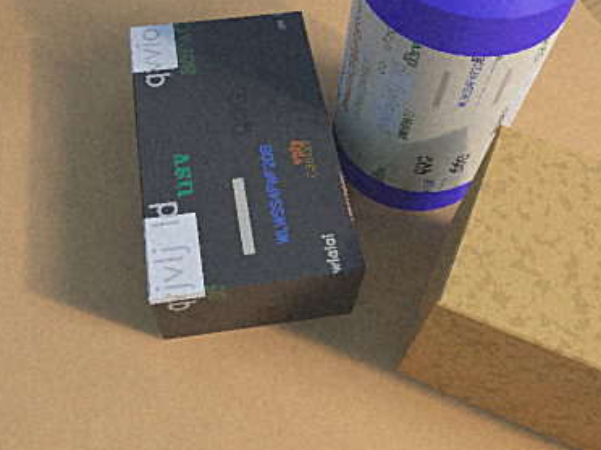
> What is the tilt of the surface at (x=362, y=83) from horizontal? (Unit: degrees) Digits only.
90
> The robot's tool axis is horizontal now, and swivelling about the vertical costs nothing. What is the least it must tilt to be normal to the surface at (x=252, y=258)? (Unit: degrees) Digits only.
90
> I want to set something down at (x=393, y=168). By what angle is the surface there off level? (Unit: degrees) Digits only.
90
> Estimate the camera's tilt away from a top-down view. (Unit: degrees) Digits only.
30
